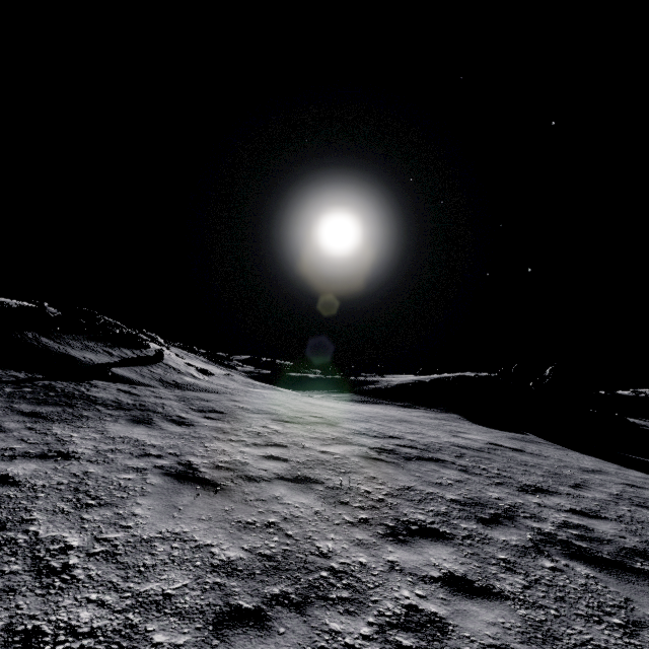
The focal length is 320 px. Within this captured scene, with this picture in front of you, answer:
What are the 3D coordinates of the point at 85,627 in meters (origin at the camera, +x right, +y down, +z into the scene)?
(-1.72, 2.18, 2.33)

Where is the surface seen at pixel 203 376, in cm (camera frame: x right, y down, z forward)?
(-749, 323, 2005)

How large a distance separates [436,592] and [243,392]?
51.1 ft

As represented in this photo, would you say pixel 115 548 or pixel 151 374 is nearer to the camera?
pixel 115 548

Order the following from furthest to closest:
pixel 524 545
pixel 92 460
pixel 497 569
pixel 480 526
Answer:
pixel 92 460 > pixel 480 526 > pixel 524 545 > pixel 497 569

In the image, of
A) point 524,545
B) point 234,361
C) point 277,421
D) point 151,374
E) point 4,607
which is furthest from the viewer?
point 234,361

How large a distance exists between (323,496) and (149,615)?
3.00m

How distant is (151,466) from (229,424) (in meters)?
4.17

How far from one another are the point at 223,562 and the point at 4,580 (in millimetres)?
1731

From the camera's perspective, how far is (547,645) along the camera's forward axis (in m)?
2.76

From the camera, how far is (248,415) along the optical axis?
439 inches

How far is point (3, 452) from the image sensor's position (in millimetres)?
5156

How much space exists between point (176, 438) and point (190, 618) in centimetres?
523

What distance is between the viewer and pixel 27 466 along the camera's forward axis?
15.6 feet

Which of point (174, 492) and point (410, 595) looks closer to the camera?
point (410, 595)

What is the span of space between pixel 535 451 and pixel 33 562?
41.5 feet

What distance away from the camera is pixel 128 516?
3812 millimetres

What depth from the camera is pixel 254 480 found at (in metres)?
5.41

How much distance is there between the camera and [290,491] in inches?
203

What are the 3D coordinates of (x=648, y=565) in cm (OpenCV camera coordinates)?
(434, 322, 434)

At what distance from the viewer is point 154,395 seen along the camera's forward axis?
12.1 m

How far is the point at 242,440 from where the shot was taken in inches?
308

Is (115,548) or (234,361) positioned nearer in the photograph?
(115,548)
